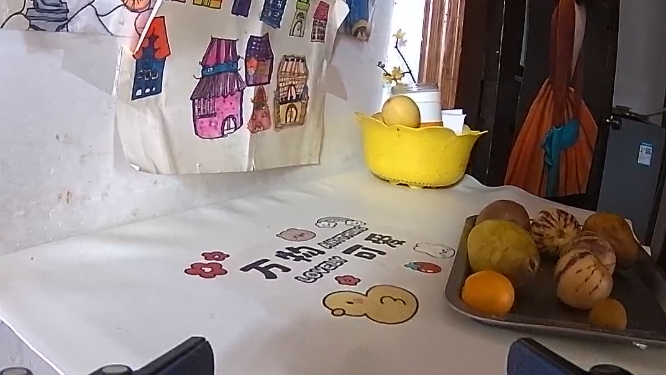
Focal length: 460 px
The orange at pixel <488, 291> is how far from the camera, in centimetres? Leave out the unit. 29.0
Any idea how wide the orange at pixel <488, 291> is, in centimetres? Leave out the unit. 3.5
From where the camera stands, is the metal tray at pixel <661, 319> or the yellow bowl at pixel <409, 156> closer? metal tray
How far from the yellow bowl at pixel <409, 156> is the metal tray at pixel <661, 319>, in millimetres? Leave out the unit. 448
